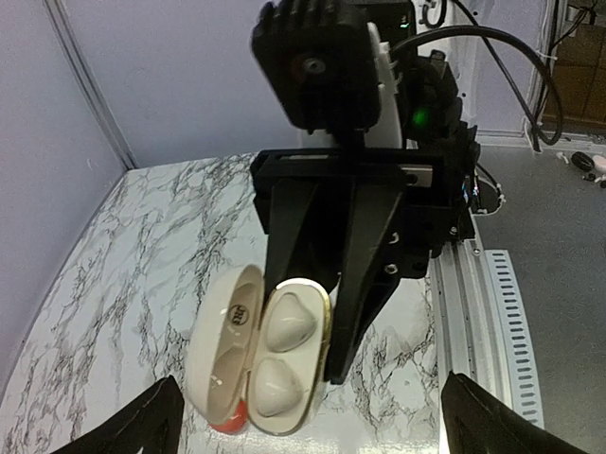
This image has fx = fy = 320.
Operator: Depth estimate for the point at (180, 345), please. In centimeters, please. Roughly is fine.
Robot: 39 centimeters
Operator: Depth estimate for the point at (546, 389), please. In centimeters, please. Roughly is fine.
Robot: 27 centimeters
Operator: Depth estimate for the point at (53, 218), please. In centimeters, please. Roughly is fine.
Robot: 55 centimeters
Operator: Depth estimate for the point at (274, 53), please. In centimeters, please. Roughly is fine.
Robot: 9 centimeters
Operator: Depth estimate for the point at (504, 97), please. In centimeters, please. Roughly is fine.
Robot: 54 centimeters
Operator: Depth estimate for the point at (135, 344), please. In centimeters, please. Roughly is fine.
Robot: 40 centimeters
